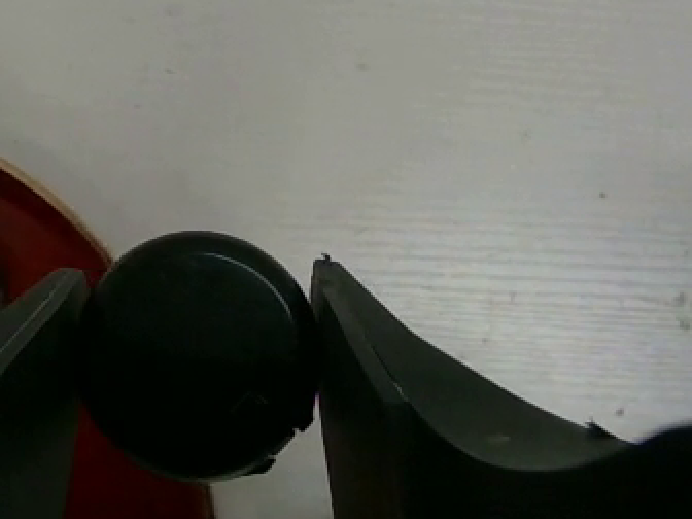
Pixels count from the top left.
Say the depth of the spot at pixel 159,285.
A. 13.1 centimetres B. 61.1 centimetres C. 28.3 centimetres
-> A
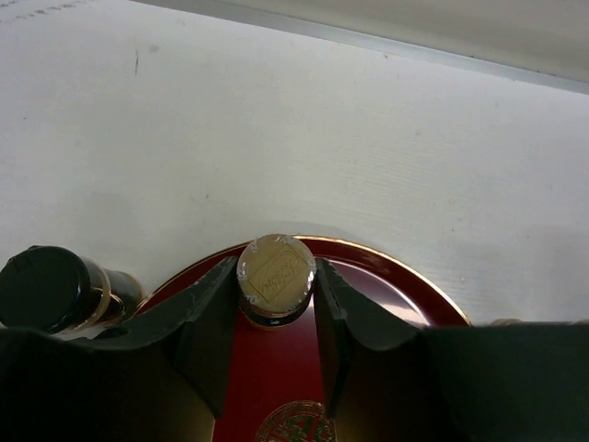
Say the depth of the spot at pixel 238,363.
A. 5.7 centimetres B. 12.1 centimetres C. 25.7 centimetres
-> C
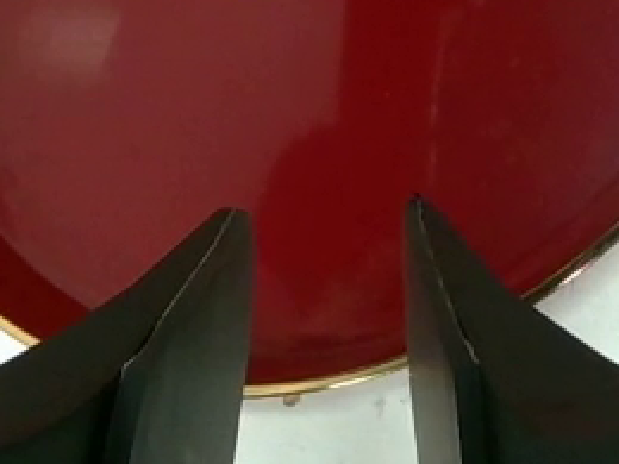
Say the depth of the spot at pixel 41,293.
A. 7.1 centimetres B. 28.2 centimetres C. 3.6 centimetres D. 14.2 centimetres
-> B
